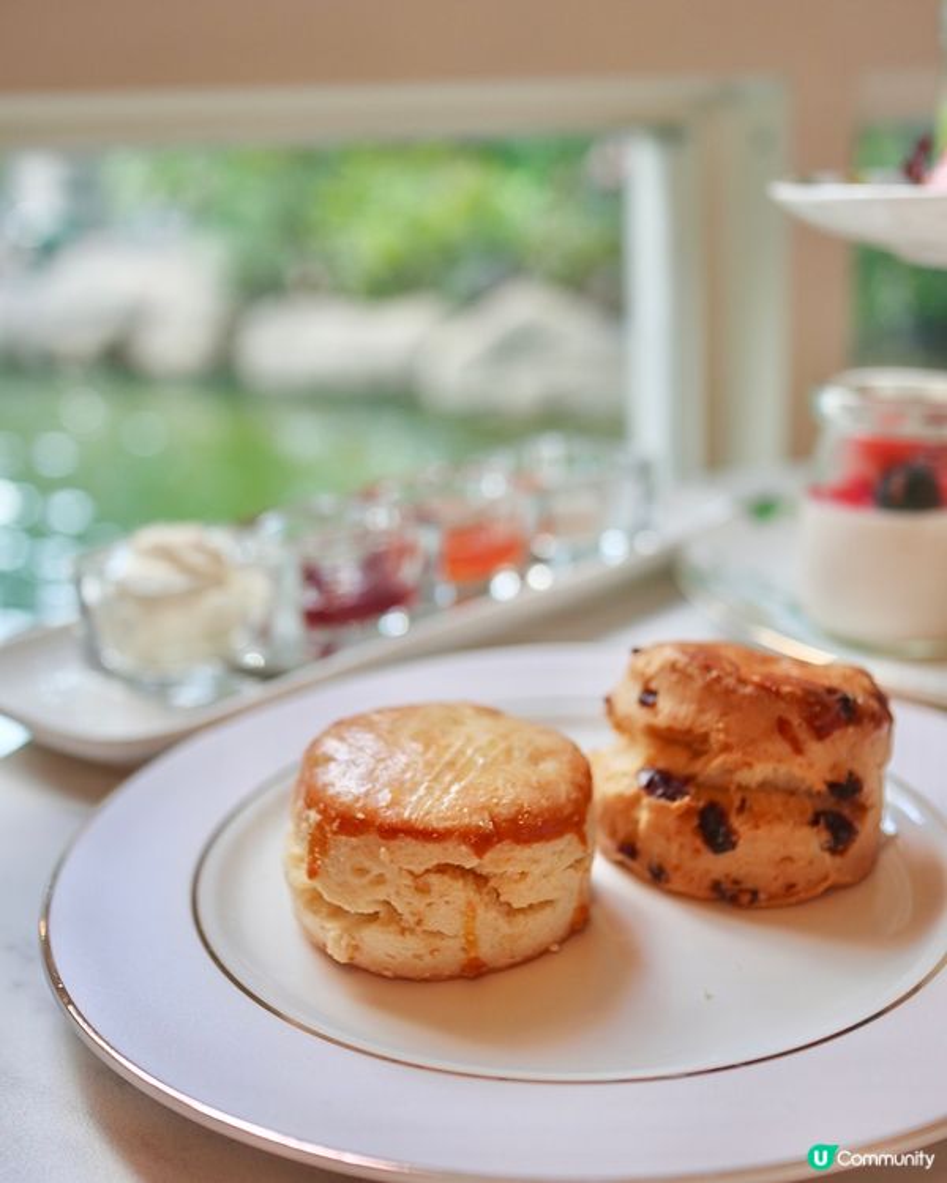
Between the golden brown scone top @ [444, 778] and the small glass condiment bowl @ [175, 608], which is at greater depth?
the small glass condiment bowl

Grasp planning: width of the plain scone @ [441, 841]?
0.054m

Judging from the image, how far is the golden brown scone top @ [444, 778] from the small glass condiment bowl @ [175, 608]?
0.131m

